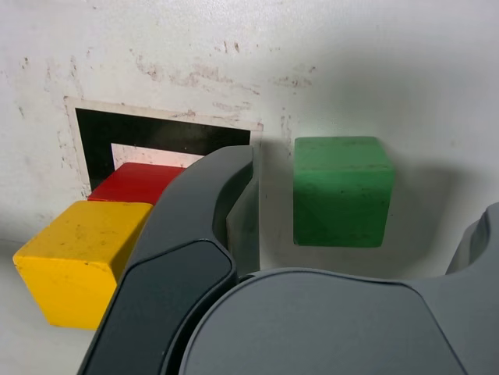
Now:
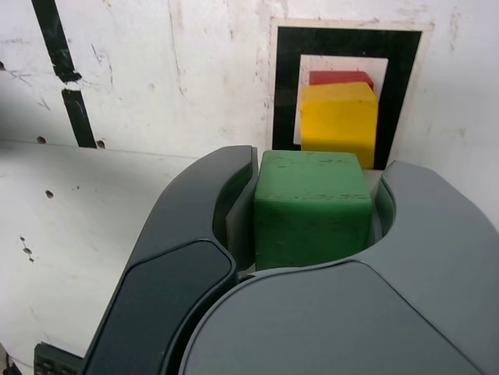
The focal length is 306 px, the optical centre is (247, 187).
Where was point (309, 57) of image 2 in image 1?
[121, 146]
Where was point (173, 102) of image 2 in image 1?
out of view
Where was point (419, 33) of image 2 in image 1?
[248, 132]
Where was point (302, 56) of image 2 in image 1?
[113, 145]
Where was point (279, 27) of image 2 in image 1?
[77, 109]
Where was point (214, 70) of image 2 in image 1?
[12, 150]
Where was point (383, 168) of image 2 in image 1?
hidden
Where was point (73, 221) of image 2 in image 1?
out of view
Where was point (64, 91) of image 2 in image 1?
out of view
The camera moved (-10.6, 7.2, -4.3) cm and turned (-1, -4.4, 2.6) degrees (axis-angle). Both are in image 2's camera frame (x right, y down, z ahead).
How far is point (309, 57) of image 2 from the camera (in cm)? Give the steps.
Same point in image 1: (121, 146)
Lens distortion: small
With the camera's turn undone = (121, 146) rotated by (1, 4.4, -2.6) degrees = (146, 147)
Disparity in x = 146 − 309 = -163 px
Pixels from centre = 146 − 247 = -101 px
Depth = (focal length × move right − pixels from centre × move ahead) ÷ disparity = (306 × (-10.6) − (-101) × (-4.3)) ÷ (-163) = (-3243.6 − 434.3) ÷ (-163) = -3677.9 ÷ (-163) = 22.6 cm
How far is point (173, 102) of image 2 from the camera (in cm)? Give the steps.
Same point in image 1: out of view, so can't triangulate
Estimated depth ≈ 25.8 cm
